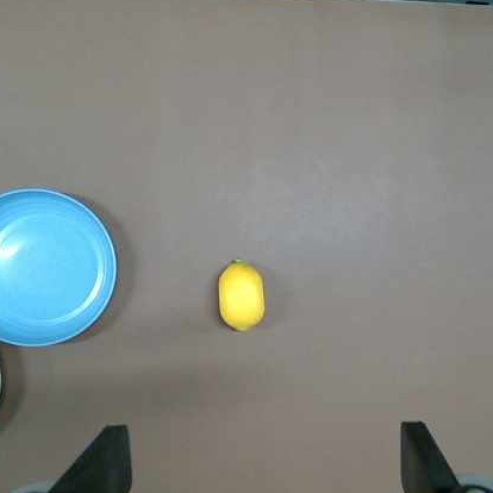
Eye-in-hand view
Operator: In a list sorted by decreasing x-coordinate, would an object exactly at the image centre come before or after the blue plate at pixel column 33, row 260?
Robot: Before.
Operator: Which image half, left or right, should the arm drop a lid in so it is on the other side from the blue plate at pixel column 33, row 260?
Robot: Right.
